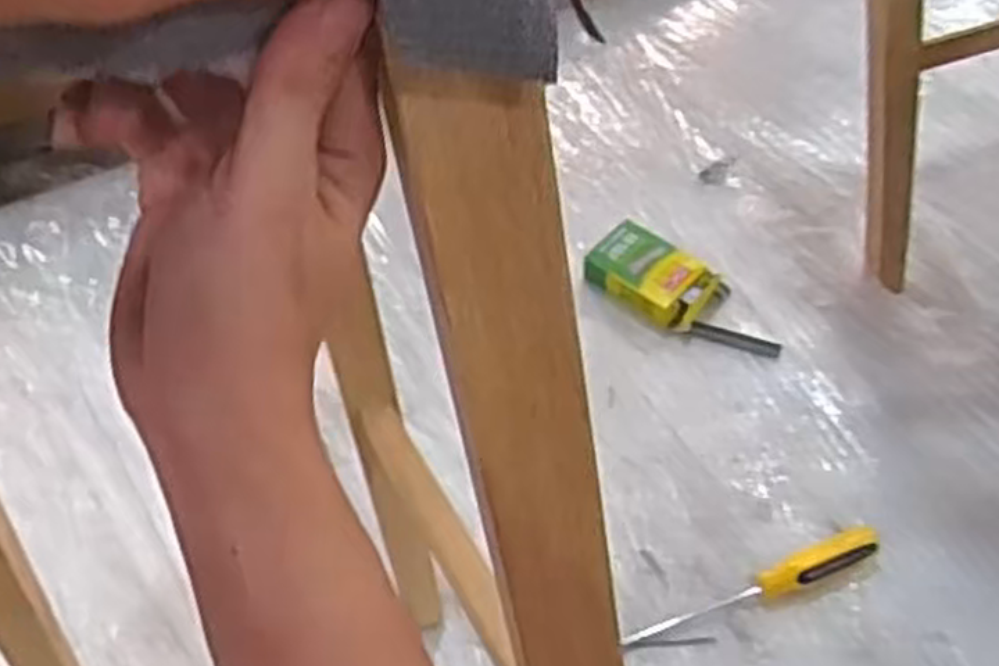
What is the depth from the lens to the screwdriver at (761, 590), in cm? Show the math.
Opposite edges: (627, 650), (877, 533)
Physical span parallel to the image plane ≈ 23.5 cm
Span in the image = √((877 - 627)² + (650 - 533)²) = 276 px
Focal length ≈ 1110 px
Depth = focal length · physical span / span in the image = 1110 · 23.5 / 276 = 94.5 cm
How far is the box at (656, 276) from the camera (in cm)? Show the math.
Opposite edges: (595, 244), (710, 313)
Physical span parallel to the image plane ≈ 14.0 cm
Span in the image = √((710 - 595)² + (313 - 244)²) = 134 px
Depth = focal length · physical span / span in the image = 1110 · 14.0 / 134 = 116.0 cm
